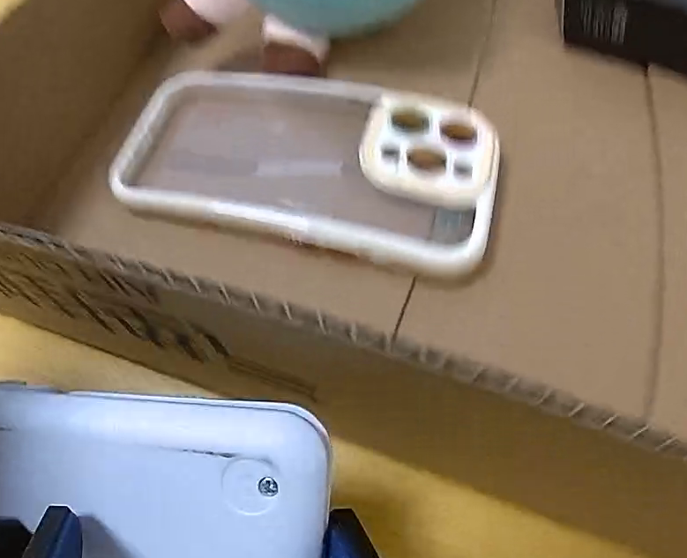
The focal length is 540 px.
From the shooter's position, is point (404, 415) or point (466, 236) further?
point (466, 236)

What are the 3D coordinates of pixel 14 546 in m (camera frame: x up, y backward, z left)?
(-0.064, -0.101, 0.077)

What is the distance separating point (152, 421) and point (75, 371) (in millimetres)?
106

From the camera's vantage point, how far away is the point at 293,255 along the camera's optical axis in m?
0.20

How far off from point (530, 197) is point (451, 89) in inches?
2.56

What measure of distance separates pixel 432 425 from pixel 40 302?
128mm

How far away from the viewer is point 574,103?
0.23 m

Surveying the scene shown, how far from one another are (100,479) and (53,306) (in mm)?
75

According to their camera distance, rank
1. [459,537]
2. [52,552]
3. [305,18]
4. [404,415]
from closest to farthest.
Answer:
1. [52,552]
2. [404,415]
3. [459,537]
4. [305,18]

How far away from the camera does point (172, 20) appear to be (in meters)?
0.22

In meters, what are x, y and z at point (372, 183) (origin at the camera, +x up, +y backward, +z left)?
(0.037, -0.209, -0.012)

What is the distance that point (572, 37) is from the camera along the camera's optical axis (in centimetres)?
24.3

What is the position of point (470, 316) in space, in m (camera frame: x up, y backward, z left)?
(-0.012, -0.182, -0.044)

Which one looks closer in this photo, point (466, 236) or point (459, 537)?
point (459, 537)

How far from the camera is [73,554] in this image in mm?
90

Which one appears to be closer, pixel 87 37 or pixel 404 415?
pixel 404 415

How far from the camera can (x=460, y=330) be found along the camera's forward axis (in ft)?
0.59

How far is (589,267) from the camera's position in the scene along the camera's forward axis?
0.19m

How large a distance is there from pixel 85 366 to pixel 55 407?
0.09m

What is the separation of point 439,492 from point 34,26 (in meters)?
0.24

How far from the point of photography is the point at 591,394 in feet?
0.54

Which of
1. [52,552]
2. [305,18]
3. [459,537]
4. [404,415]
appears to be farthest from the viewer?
[305,18]

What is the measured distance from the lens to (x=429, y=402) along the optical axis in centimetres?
10.9
